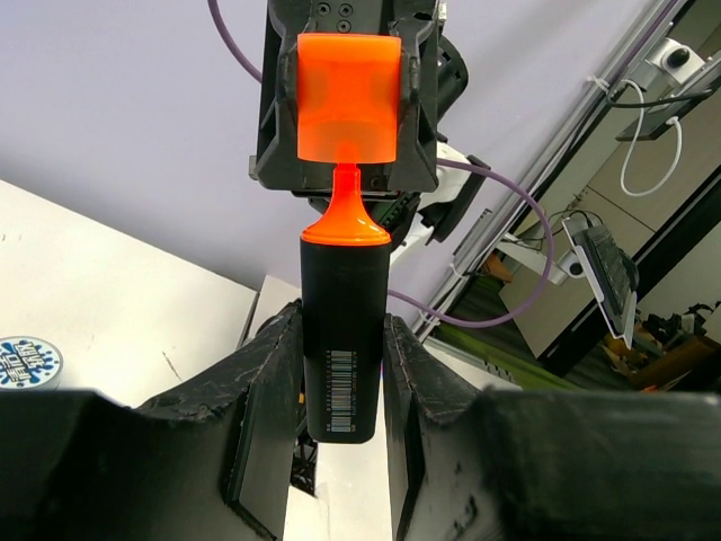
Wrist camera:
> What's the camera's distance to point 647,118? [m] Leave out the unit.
0.564
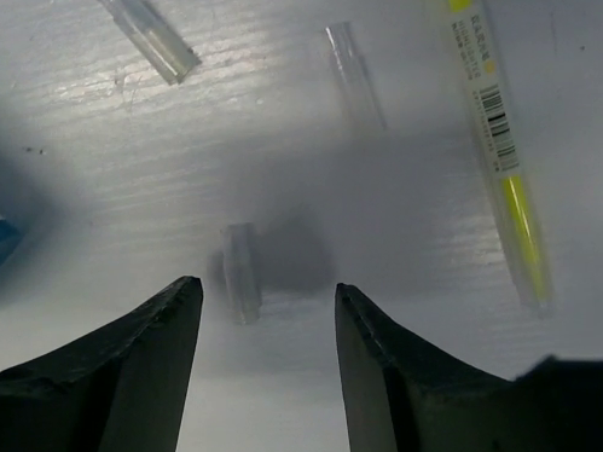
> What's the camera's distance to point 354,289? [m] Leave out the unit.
0.132
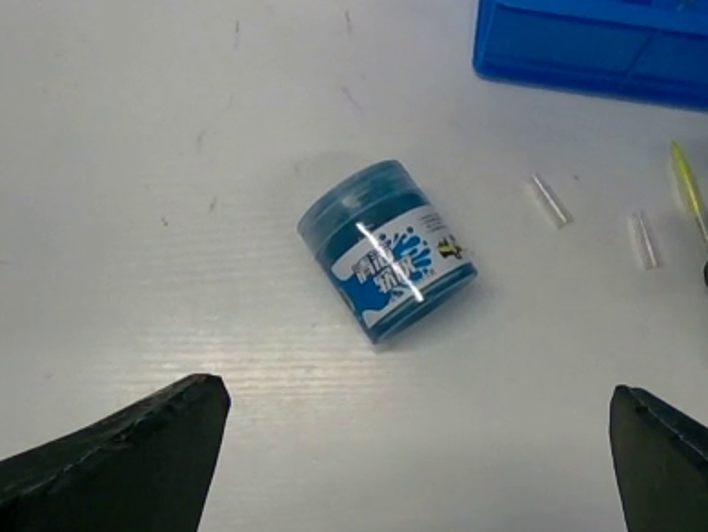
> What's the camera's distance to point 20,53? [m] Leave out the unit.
0.432
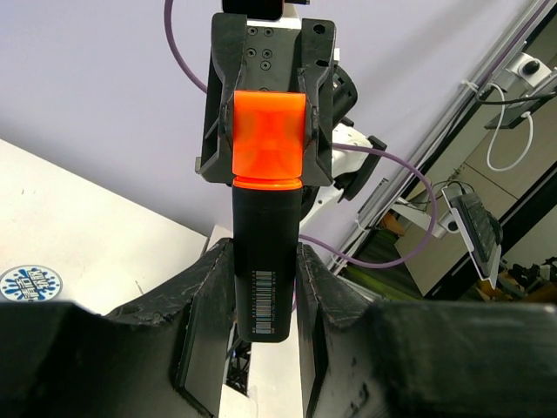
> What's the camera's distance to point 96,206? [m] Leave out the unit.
0.665
